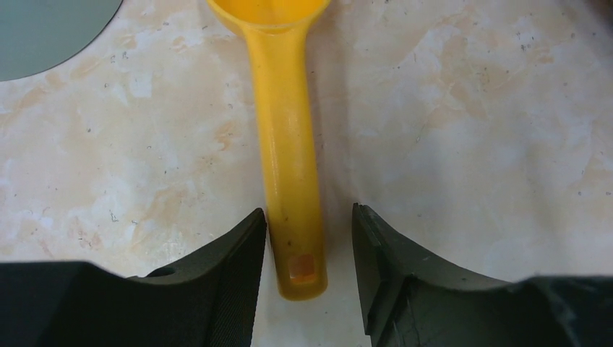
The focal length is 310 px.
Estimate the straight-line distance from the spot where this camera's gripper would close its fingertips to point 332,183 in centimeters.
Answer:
1.9

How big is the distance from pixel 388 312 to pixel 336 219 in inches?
2.86

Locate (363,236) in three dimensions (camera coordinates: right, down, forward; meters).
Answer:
(0.020, 0.024, 0.121)

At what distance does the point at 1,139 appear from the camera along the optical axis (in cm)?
16.8

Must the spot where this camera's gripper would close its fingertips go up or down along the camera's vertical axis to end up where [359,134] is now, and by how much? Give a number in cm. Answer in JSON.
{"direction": "up", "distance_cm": 3.9}

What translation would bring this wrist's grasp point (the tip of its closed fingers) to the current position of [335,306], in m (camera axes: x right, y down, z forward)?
(0.011, 0.045, 0.000)

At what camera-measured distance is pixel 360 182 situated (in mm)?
155

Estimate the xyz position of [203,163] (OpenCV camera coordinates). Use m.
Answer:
(-0.056, -0.005, 0.161)

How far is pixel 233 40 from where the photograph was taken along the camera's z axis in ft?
0.55

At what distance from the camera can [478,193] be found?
151mm

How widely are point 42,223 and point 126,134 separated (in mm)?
63

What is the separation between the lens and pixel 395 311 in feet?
0.25

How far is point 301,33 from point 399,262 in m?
0.10

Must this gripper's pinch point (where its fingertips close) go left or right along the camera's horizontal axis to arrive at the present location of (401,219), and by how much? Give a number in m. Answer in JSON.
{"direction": "right", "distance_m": 0.044}

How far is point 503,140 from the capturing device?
0.502 feet

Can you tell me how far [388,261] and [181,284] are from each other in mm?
55

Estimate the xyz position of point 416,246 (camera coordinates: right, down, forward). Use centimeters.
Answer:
(3.5, 2.4, 10.3)

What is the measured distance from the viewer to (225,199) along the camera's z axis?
158 mm

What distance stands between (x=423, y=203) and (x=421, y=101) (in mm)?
51

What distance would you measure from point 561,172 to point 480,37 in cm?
7.8

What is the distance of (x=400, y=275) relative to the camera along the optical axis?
76 millimetres

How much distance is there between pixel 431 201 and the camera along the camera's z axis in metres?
0.15
